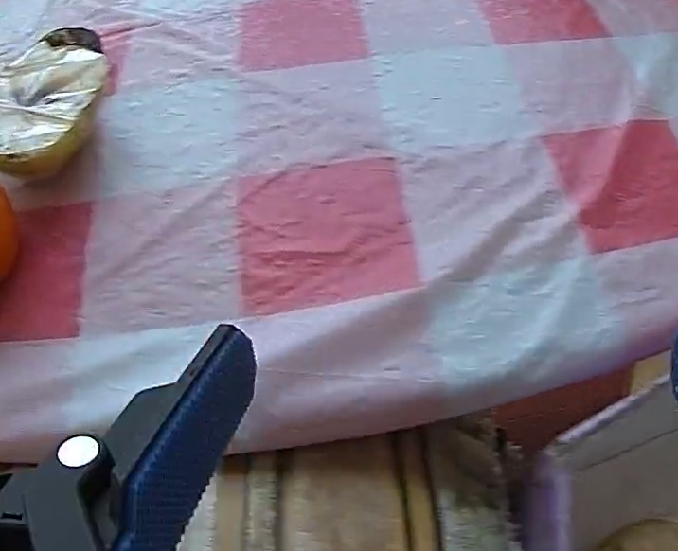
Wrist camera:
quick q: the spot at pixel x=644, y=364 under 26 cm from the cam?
Yes.
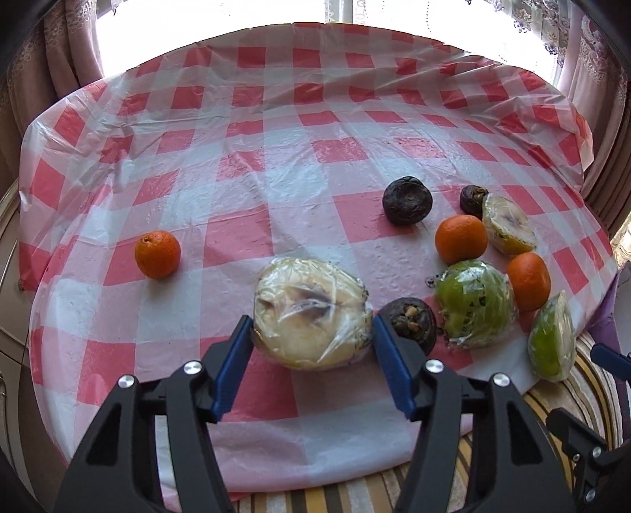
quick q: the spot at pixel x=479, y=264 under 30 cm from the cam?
Yes.
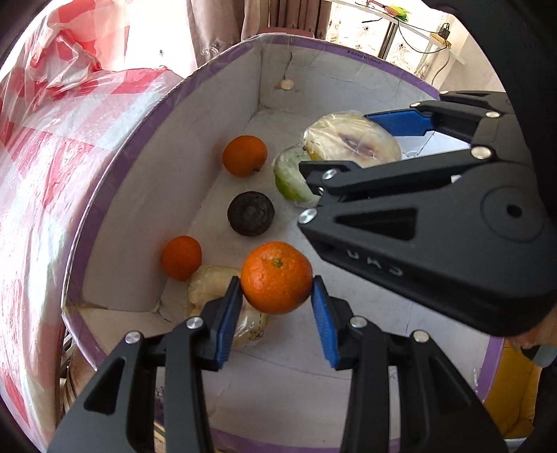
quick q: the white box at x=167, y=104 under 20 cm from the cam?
Yes.
